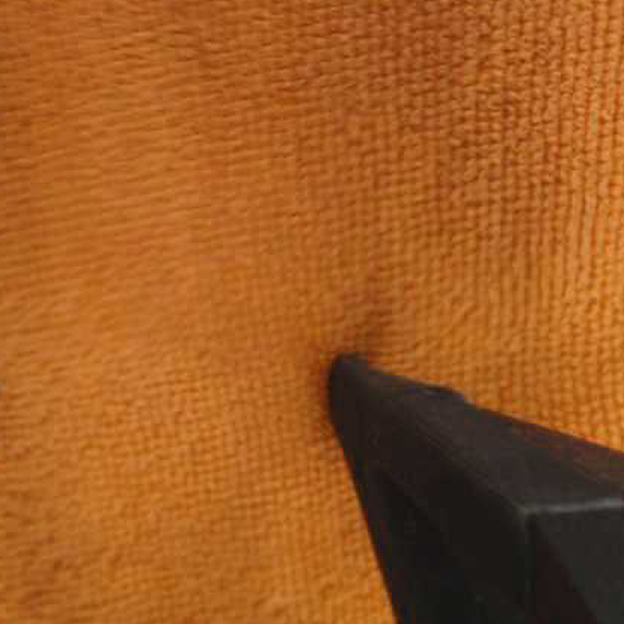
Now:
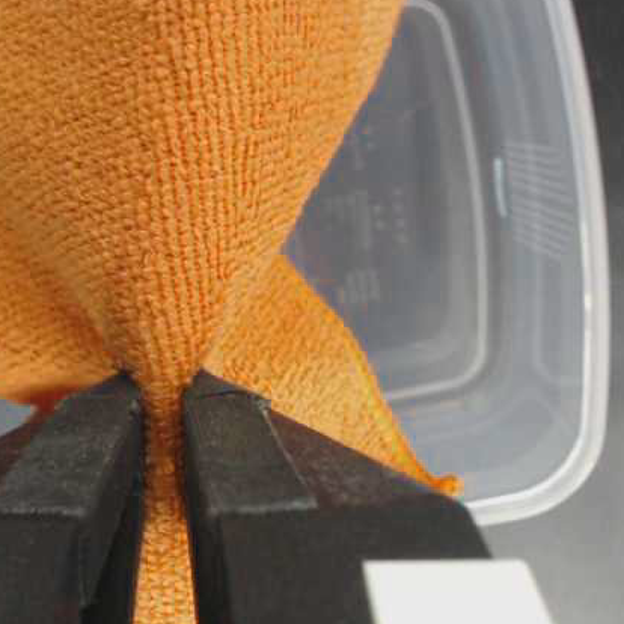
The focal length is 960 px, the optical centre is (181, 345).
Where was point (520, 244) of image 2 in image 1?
out of view
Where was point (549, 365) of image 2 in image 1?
out of view
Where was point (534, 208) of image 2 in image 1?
out of view
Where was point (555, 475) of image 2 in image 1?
out of view
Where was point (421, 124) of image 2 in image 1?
out of view
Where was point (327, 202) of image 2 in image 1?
out of view
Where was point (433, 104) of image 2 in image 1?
out of view
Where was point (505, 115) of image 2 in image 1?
out of view
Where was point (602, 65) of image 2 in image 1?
out of view
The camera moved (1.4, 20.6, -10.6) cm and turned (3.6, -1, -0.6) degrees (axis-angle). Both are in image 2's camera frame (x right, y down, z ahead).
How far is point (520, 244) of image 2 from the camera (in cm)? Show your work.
In image 1: out of view, so can't triangulate
Estimated depth ≈ 25.5 cm
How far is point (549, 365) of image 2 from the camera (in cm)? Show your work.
In image 1: out of view, so can't triangulate
Estimated depth ≈ 25.1 cm
